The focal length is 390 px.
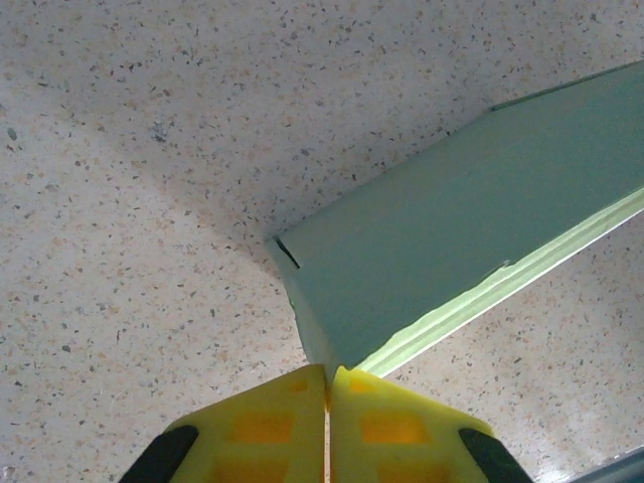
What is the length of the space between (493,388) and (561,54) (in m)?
0.206

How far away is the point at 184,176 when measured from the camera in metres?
0.196

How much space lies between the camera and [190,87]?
0.627ft

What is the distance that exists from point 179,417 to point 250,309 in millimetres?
70

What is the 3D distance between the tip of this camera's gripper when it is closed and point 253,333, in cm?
12.6

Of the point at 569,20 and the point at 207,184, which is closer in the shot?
the point at 207,184

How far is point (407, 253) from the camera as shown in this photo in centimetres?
9.4

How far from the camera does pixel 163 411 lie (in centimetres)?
20.8

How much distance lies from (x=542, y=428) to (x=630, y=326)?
9.1 cm

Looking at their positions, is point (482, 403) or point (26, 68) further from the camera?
point (482, 403)

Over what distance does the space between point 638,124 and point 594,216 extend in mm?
36

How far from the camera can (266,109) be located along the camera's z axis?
0.199 meters

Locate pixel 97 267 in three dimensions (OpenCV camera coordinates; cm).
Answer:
(-11.1, 1.3, 19.3)

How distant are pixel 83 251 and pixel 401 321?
0.172 m

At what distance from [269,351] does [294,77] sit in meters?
0.146

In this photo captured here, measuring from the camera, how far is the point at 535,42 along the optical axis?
223 millimetres

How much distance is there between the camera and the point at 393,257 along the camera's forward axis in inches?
3.68

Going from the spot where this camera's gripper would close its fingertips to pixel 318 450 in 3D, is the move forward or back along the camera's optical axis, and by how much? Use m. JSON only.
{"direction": "back", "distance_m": 0.036}

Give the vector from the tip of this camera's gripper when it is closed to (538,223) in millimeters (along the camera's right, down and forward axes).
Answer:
(52, -38, 2)

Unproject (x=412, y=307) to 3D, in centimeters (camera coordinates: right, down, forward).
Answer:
(1.9, 1.4, 8.5)

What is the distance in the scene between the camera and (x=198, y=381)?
209mm

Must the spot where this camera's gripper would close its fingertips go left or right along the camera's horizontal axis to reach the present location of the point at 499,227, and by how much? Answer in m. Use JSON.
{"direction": "right", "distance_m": 0.043}

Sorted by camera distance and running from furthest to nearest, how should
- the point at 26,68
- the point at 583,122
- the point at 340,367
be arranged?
the point at 26,68 → the point at 583,122 → the point at 340,367

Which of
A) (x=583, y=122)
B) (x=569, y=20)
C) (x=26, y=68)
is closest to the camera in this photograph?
(x=583, y=122)

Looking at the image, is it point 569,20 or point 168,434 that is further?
point 569,20

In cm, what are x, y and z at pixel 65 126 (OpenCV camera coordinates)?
(-12.1, -5.4, 18.3)

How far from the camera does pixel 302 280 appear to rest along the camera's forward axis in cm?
9.2
